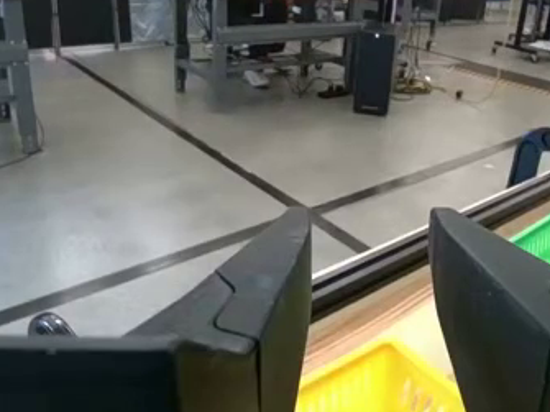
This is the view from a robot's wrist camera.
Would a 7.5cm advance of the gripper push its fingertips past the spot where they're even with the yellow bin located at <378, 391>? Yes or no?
no
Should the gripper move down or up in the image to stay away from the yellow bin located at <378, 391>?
up
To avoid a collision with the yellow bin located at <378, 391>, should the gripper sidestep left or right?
left
